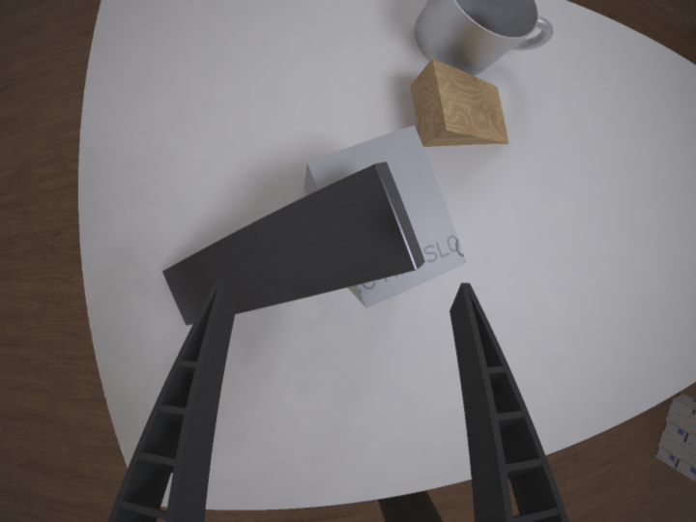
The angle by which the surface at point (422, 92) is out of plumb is 0°.
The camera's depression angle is 81°.
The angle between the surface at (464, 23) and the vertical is 0°.
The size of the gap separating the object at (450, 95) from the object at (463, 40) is 0.008 m.
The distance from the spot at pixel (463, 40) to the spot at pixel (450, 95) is 0.044 m.
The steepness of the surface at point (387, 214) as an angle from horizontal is 41°.
